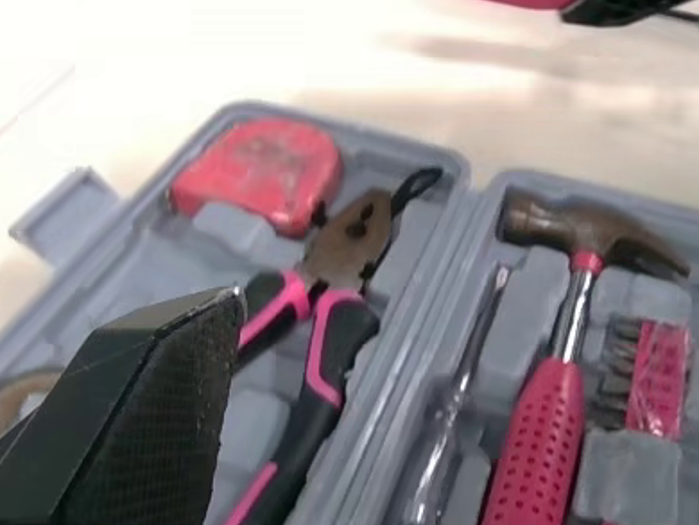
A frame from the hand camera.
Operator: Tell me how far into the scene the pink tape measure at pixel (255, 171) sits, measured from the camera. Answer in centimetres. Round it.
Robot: 29 cm.
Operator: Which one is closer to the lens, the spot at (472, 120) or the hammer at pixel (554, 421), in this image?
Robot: The hammer at pixel (554, 421).
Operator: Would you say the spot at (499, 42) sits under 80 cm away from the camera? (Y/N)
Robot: Y.
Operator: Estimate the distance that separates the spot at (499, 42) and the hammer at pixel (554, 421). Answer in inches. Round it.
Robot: 10 in.
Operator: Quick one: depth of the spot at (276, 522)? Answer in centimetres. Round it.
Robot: 19 cm.
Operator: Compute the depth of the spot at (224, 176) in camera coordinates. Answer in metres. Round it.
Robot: 0.29 m.
